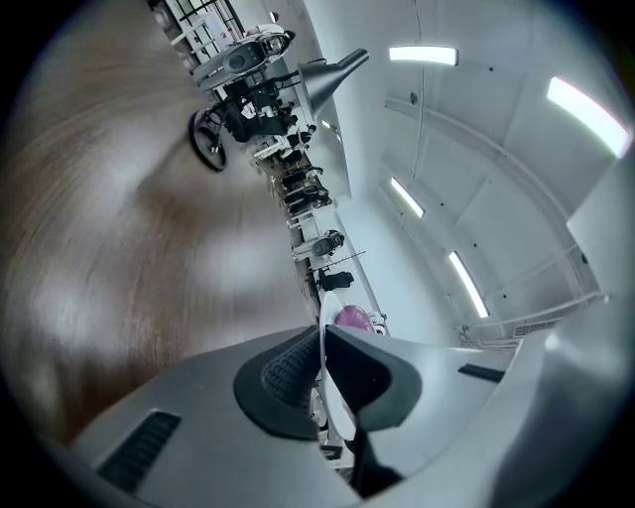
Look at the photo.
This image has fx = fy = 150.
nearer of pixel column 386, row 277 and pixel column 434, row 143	Pixel column 434, row 143.
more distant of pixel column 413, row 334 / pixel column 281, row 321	Pixel column 413, row 334.
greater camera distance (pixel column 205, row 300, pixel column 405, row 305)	Pixel column 405, row 305.
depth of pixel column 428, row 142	8 feet.
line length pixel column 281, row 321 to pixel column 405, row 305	13 feet.
